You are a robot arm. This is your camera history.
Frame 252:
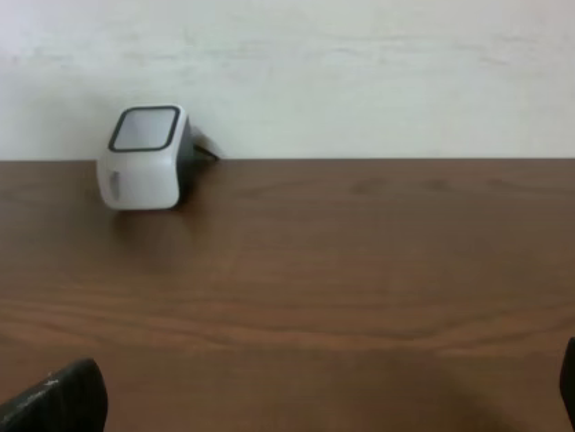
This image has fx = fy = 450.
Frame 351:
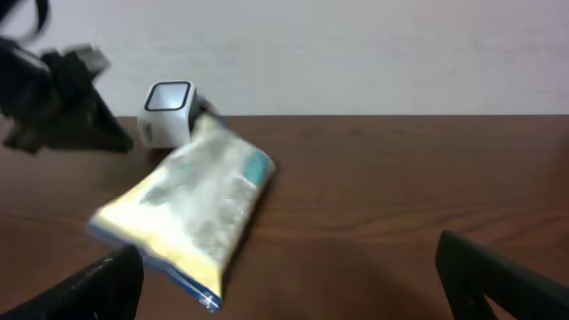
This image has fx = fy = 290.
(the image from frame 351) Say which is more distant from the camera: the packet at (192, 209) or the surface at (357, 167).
the surface at (357, 167)
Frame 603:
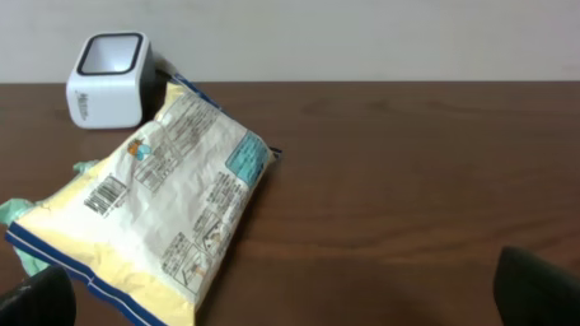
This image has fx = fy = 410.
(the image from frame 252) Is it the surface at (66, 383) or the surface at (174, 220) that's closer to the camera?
the surface at (66, 383)
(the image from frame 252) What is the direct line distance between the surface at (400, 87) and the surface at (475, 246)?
0.237 m
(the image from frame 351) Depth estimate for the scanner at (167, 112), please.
0.482 m
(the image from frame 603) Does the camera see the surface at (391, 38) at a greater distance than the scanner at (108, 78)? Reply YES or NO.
YES
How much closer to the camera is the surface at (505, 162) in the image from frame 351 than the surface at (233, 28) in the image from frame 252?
0.112 m
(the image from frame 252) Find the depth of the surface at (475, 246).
0.412 m
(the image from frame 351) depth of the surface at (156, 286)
0.275 m
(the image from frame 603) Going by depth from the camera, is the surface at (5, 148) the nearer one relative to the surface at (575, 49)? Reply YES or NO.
YES
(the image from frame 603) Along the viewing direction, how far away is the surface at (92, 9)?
0.556 m
